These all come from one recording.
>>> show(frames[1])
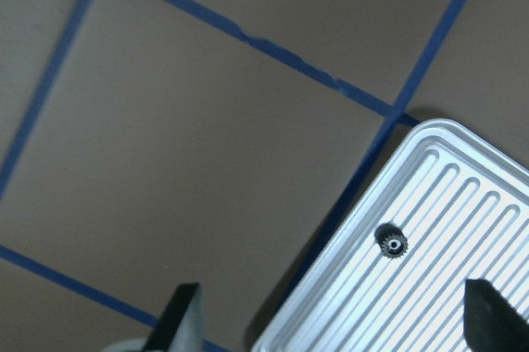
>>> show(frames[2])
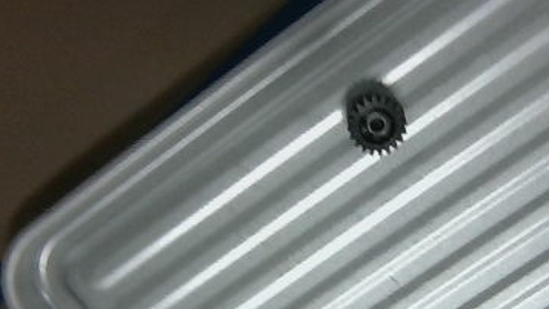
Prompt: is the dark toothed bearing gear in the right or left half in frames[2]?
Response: Right

